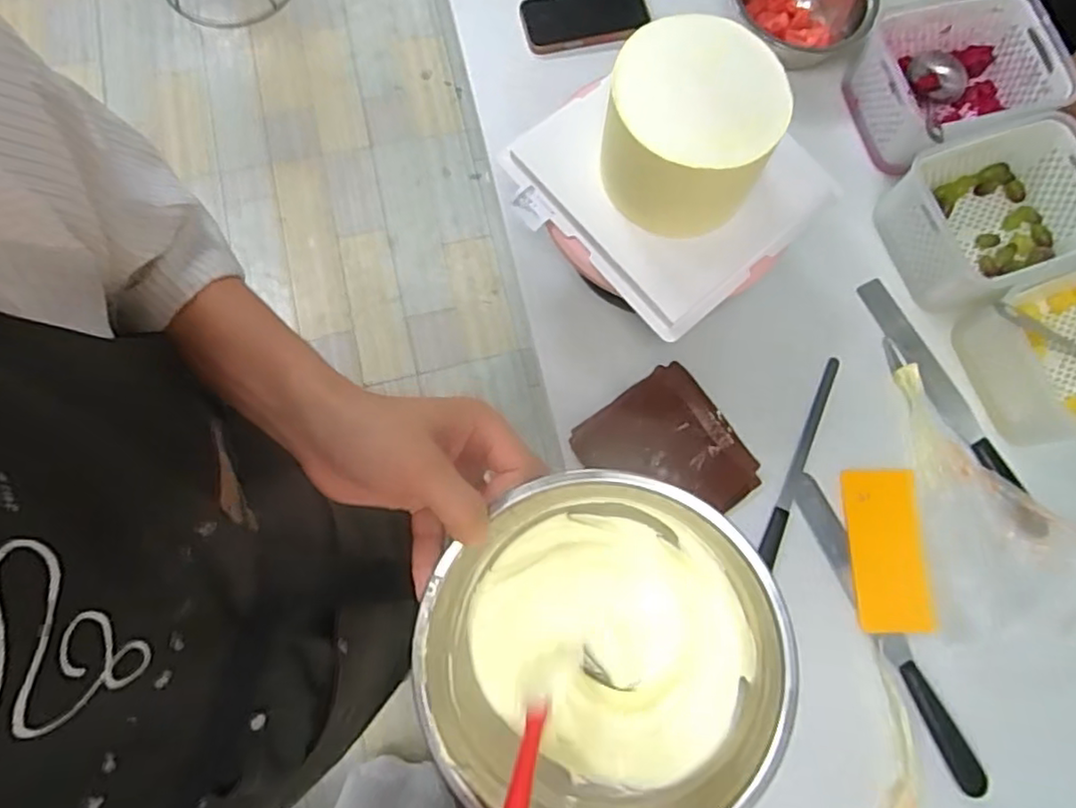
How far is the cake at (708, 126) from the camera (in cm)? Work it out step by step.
Edge pixels: (695, 14), (695, 238)
Real span ≈ 17.9 cm
Span in pixels = 238 − 14 = 224 px
Focal length ≈ 650 px
Depth = focal length × real span ÷ span in pixels = 650 × 17.9 ÷ 224 = 51.9 cm
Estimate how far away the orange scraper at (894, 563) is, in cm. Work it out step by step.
Edge pixels: (876, 469), (899, 635)
Real span ≈ 16.8 cm
Span in pixels = √((899 − 876)² + (635 − 469)²) = 168 px
Depth = focal length × real span ÷ span in pixels = 650 × 16.8 ÷ 168 = 65.0 cm
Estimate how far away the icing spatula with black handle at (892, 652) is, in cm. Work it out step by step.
Edge pixels: (796, 473), (981, 797)
Real span ≈ 36.1 cm
Span in pixels = √((981 − 796)² + (797 − 473)²) = 373 px
Depth = focal length × real span ÷ span in pixels = 650 × 36.1 ÷ 373 = 62.9 cm
